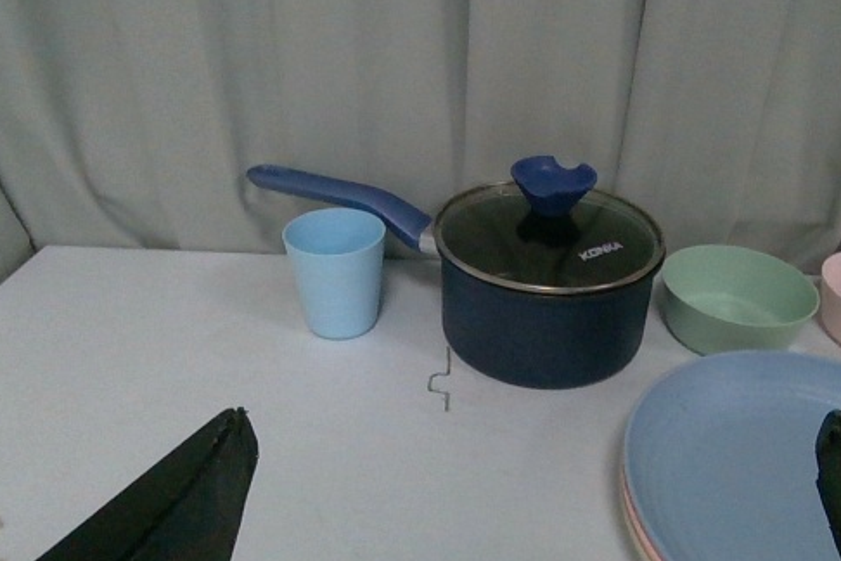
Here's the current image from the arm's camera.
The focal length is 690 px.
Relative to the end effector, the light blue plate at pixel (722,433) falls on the right.
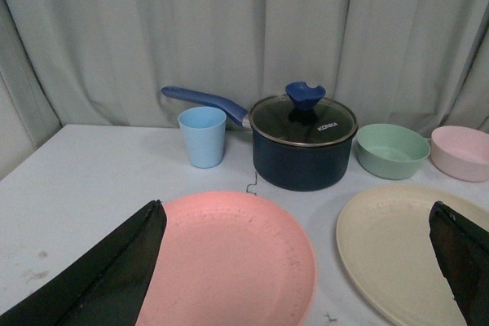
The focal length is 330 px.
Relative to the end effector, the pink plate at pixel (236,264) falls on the left.
